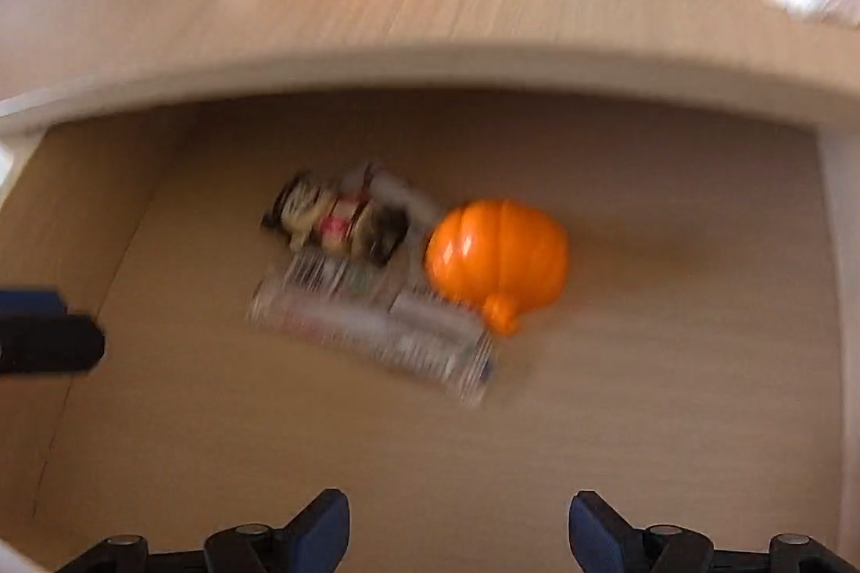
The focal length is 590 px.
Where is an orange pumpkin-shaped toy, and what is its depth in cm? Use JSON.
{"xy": [496, 257], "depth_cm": 25.1}
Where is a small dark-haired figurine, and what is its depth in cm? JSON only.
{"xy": [352, 225], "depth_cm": 28.9}
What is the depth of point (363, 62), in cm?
18.1
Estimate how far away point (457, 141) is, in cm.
32.0
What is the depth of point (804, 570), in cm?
7.6
